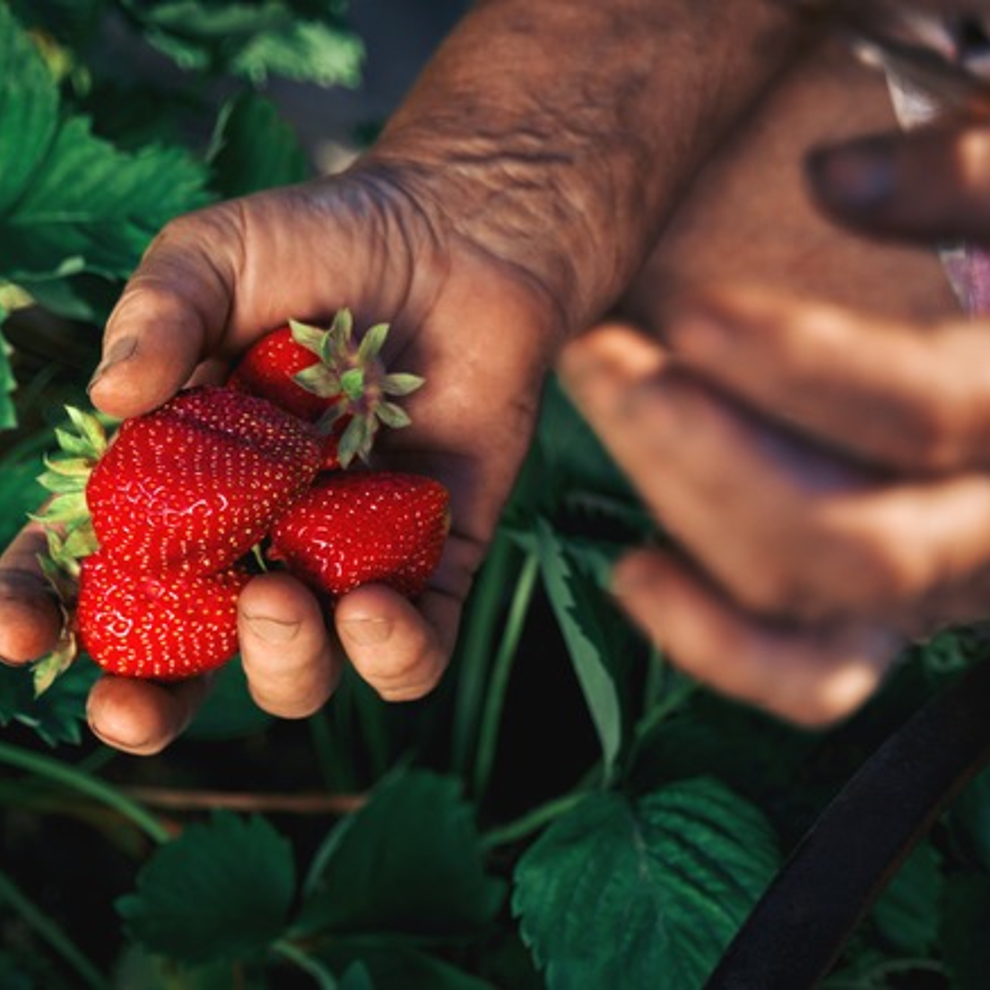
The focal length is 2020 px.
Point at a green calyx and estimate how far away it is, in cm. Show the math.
Pixel: (66, 527)
Opposite edges: (48, 688), (80, 410)
Size in pixels = sqrt((80 - 48)^2 + (688 - 410)^2) = 280 px
True size: about 4.8 cm
Distance = focal length * true size / size in pixels = 2020 * 4.8 / 280 = 34.6 cm
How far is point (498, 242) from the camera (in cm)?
40.6
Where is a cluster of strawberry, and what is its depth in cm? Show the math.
Pixel: (233, 505)
Opposite edges: (39, 672), (419, 383)
Size in pixels = sqrt((419 - 39)^2 + (672 - 383)^2) = 477 px
True size: about 8.1 cm
Distance = focal length * true size / size in pixels = 2020 * 8.1 / 477 = 34.3 cm
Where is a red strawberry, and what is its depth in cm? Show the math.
Pixel: (197, 482)
Opposite edges: (93, 532), (308, 428)
Size in pixels = sqrt((308 - 93)^2 + (532 - 428)^2) = 239 px
True size: about 3.9 cm
Distance = focal length * true size / size in pixels = 2020 * 3.9 / 239 = 33.0 cm
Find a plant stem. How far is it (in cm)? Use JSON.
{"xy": [50, 774], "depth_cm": 43.0}
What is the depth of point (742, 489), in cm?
21.6
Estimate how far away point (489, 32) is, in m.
0.450
